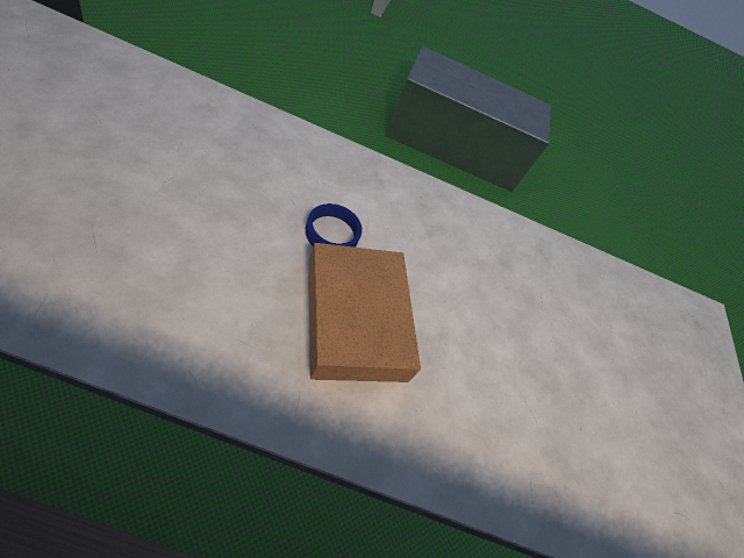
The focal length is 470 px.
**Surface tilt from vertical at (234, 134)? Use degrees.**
90

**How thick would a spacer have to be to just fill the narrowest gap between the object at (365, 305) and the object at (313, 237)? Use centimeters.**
1.6

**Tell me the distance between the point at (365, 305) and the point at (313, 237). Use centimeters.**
15.6

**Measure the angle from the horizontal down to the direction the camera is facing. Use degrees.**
52

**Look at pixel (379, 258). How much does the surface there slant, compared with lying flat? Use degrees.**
0

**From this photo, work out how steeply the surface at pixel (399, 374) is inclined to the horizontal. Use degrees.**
90

